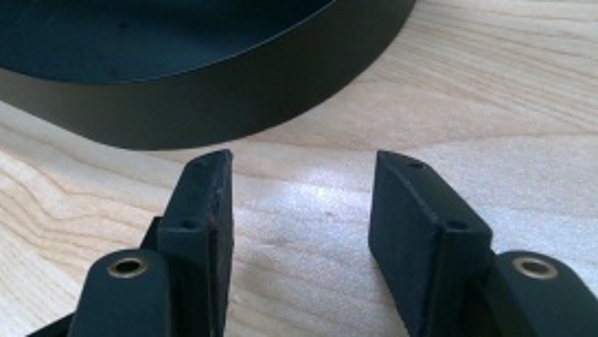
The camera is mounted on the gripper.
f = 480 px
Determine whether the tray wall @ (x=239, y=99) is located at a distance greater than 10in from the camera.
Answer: No
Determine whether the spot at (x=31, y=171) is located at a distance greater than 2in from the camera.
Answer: Yes
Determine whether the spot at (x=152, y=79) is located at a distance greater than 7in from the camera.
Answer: No
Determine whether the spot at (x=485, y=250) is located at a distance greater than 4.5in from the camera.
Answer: No
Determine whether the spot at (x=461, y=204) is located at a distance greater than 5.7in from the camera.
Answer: No
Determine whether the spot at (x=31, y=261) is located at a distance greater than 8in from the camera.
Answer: No
